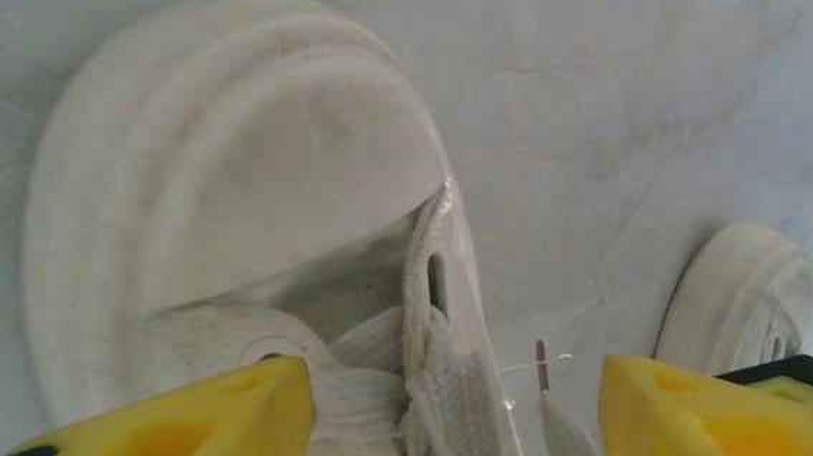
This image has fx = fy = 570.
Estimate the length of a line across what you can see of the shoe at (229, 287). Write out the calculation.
Physical size: about 9.7 cm
Edge pixels: (29, 335), (467, 231)
Size in pixels = sqrt((467 - 29)^2 + (335 - 231)^2) = 450 px
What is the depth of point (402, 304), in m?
0.125
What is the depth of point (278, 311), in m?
0.109
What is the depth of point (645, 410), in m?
0.074
